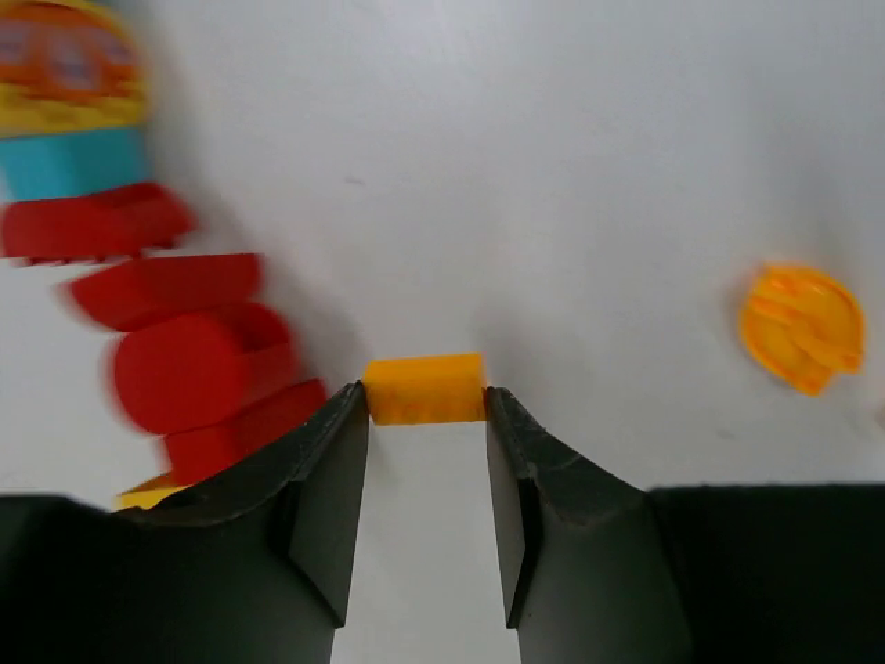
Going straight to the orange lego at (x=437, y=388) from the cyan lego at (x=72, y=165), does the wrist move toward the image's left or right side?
right
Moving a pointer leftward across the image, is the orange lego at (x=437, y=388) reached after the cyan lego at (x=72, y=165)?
no
